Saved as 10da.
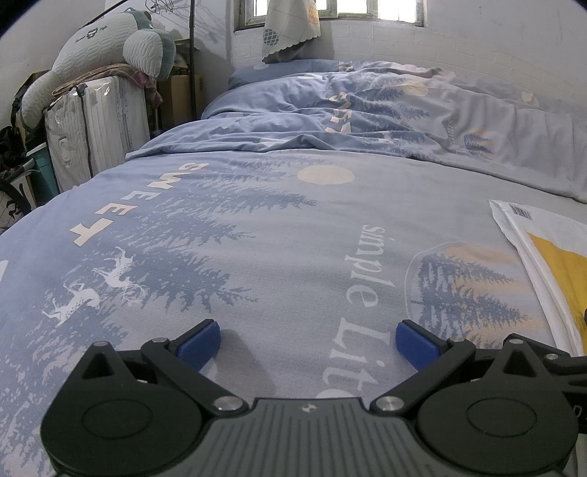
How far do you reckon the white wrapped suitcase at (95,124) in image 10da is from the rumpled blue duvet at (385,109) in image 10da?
About 93.1 cm.
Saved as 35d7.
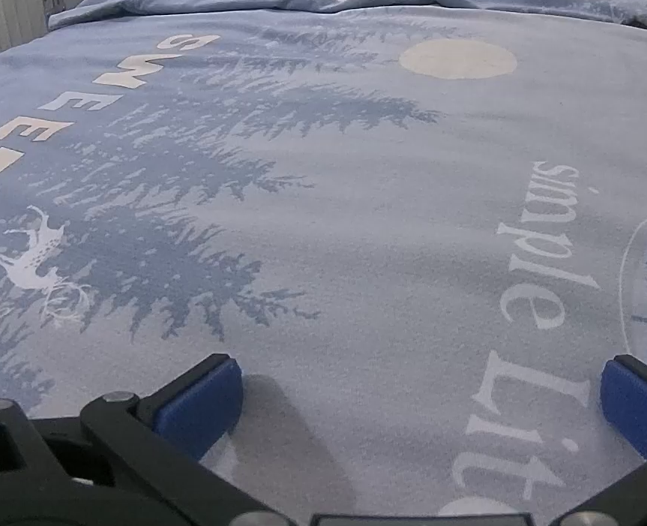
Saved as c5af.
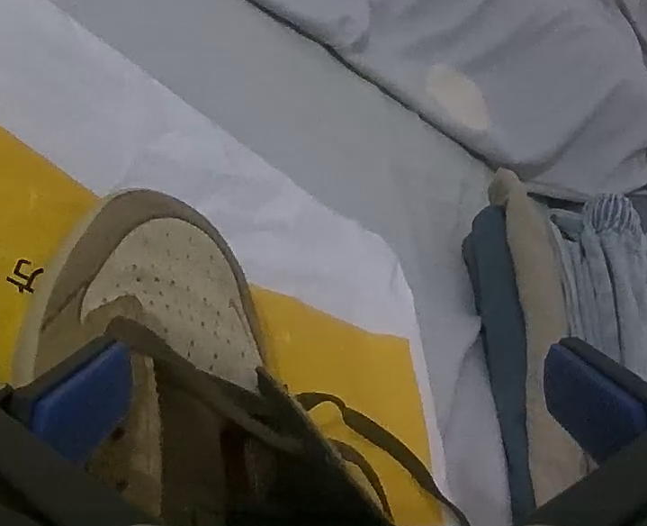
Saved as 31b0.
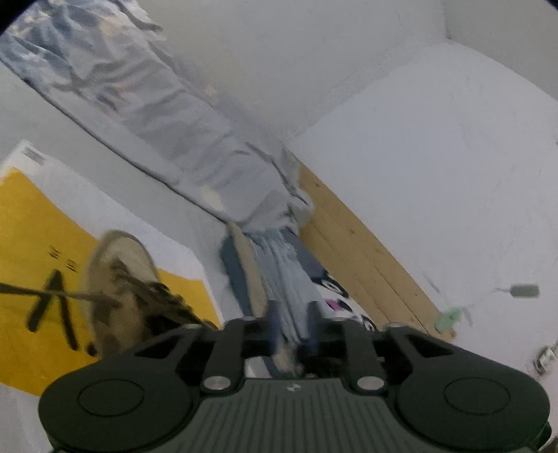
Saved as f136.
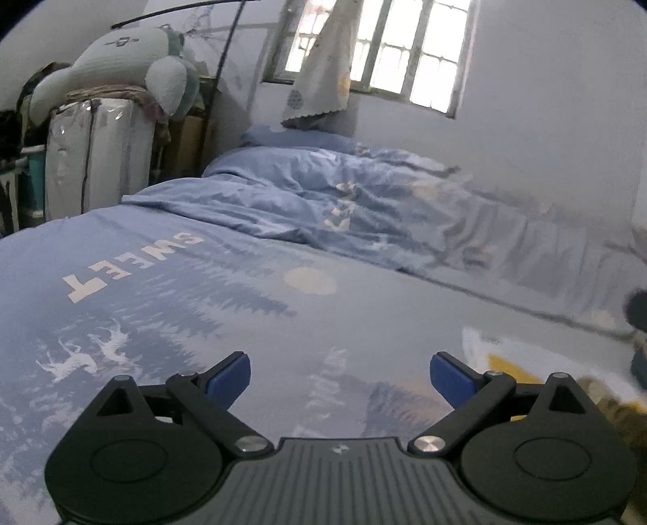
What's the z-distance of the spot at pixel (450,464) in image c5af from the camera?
About 39.1 cm.
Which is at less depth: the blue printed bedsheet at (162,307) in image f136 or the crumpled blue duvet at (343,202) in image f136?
The blue printed bedsheet.
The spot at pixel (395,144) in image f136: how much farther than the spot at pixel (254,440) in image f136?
About 118.9 cm.
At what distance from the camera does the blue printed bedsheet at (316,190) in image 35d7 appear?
About 23.4 cm.
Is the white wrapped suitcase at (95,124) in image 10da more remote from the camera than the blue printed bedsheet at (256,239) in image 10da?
Yes.
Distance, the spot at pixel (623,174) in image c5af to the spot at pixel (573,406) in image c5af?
About 90.2 cm.
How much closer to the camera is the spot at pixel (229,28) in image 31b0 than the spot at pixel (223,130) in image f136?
37.4 cm.
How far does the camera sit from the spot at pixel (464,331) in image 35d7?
About 16.2 cm.
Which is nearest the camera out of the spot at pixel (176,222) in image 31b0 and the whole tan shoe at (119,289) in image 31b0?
The whole tan shoe at (119,289) in image 31b0.
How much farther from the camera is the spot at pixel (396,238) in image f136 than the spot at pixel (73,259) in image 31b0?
52.6 cm.
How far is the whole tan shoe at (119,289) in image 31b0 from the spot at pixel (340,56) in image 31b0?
About 178.4 cm.
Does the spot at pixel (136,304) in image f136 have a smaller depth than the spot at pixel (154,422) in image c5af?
No.
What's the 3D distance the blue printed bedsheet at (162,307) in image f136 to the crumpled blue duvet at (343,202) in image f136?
About 62.4 cm.
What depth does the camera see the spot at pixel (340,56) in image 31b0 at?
About 135.3 cm.
